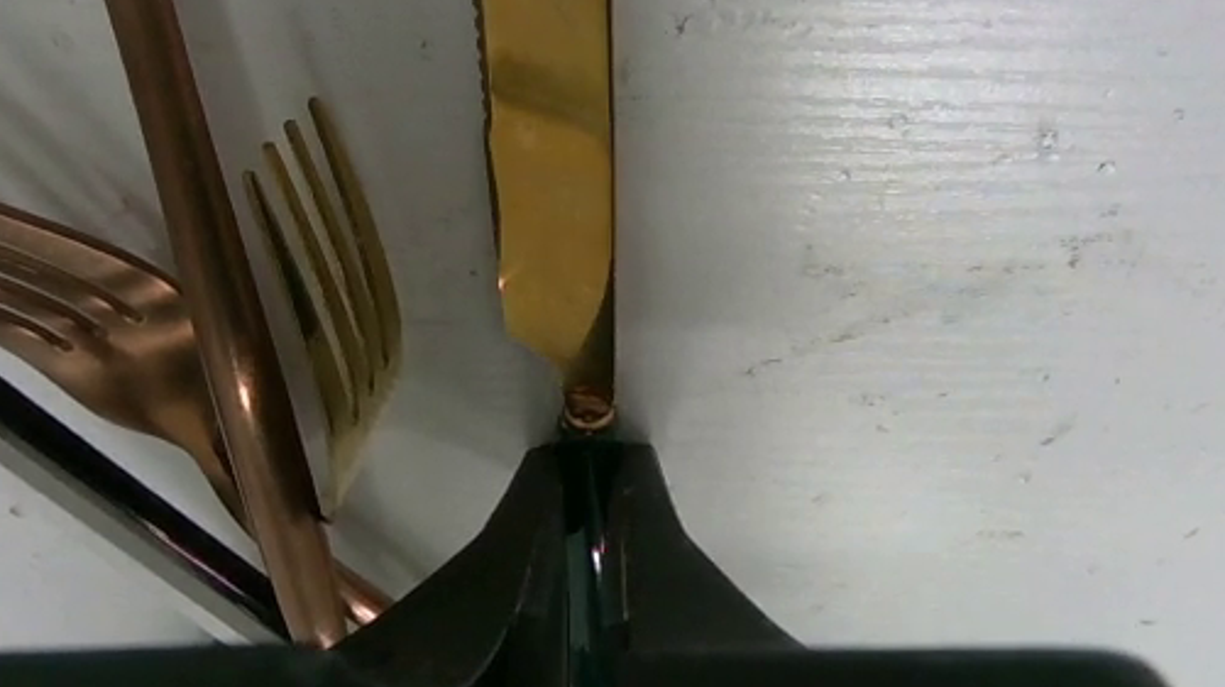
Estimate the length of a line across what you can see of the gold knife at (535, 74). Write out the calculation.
Real span ~ 1.4 cm
Opposite edges: (481, 76), (608, 72)
Span in pixels = sqrt((608 - 481)**2 + (76 - 72)**2) = 127 px
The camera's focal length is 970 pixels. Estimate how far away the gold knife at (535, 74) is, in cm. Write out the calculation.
Distance = focal length * real span / span in pixels = 970 * 1.4 / 127 = 10.7 cm
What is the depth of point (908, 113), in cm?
11.0
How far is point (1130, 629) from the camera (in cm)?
17.8
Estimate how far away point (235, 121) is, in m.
0.111
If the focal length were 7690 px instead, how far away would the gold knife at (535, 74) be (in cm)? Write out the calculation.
Distance = focal length * real span / span in pixels = 7690 * 1.4 / 127 = 84.8 cm
